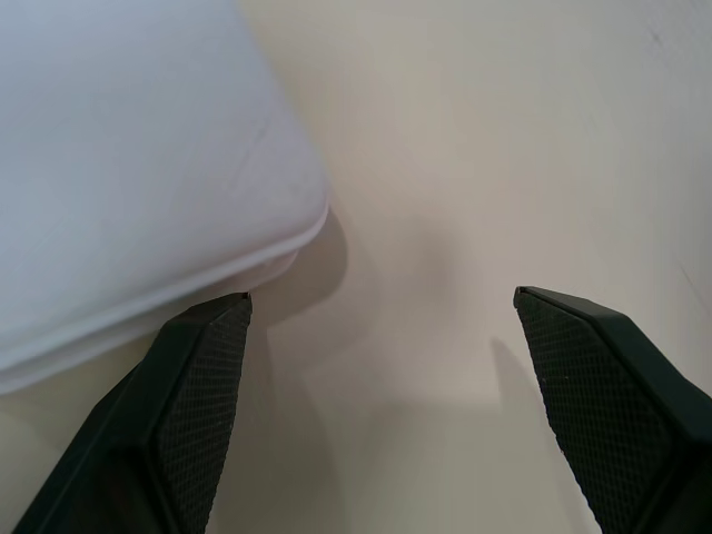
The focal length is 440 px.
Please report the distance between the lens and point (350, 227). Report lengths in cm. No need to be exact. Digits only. 12
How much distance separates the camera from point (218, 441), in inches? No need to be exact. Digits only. 3
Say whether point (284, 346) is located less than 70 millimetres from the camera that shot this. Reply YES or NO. NO
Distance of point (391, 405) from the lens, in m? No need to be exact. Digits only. 0.11
